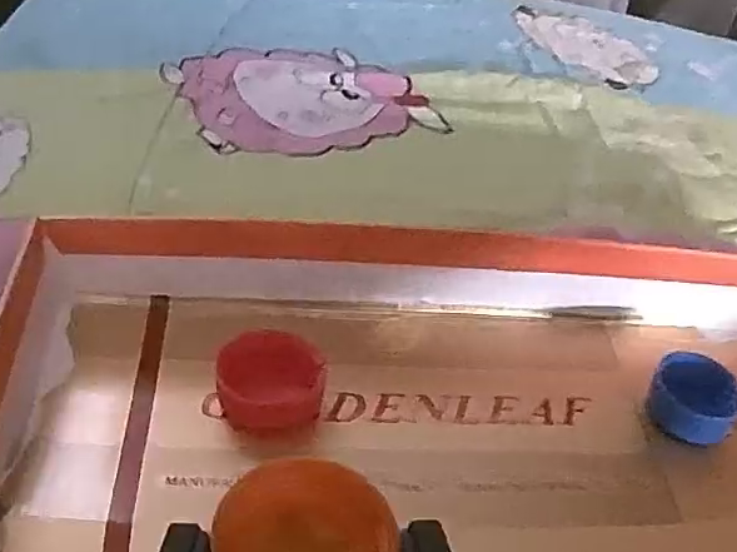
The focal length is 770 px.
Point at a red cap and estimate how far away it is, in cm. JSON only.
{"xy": [270, 377], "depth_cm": 21.1}
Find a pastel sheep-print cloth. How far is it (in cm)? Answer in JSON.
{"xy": [443, 97], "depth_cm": 35.3}
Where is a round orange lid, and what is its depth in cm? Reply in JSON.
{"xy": [307, 546], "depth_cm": 11.7}
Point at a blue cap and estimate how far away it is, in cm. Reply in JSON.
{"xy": [693, 397], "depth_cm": 21.2}
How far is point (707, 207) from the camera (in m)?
0.313
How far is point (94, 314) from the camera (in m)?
0.236
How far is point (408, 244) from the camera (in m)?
0.230
